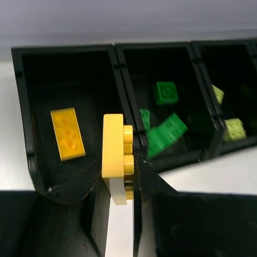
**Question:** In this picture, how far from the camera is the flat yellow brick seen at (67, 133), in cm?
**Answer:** Around 27.1 centimeters.

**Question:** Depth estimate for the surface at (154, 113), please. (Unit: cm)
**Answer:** It's 34.3 centimeters away.

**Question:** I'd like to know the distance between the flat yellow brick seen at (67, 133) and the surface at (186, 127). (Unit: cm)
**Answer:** Around 18.1 centimeters, point to point.

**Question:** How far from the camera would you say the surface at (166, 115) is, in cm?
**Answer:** It's 34.7 centimeters away.

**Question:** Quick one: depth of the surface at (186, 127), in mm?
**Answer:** The camera is 332 millimeters from the surface at (186, 127).

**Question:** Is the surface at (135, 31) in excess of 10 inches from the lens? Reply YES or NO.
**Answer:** YES

